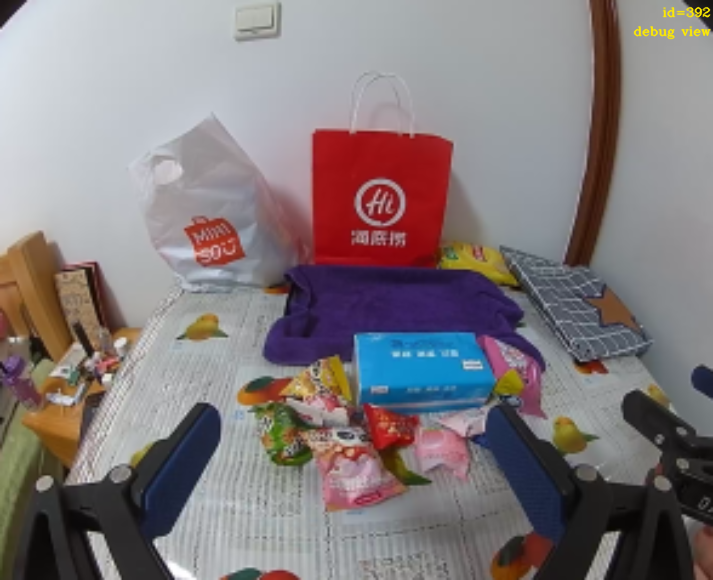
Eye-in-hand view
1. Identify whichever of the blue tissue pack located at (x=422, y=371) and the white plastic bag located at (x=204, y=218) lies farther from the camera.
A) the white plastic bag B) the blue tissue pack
A
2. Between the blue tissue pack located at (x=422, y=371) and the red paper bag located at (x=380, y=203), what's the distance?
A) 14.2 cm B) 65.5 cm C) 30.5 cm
C
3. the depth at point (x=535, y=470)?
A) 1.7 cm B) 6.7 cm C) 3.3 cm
B
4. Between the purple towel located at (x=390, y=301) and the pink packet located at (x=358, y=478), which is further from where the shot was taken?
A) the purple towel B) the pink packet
A
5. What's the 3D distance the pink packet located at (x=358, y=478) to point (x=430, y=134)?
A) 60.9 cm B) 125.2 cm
A
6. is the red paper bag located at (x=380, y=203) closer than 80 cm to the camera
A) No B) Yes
B
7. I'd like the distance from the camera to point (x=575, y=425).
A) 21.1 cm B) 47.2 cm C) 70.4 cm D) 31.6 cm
D
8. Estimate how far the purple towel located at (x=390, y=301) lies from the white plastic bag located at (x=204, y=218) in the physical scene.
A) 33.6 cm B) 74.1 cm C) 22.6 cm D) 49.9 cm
A
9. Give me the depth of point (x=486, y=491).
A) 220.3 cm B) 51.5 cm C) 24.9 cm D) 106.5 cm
C
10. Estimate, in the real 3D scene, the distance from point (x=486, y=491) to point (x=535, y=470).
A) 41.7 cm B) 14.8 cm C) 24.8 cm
C
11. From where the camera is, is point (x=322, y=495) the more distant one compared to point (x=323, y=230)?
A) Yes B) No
B
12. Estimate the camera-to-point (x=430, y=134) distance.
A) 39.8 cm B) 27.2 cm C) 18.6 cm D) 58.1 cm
D
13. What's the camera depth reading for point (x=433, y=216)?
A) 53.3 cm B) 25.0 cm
A
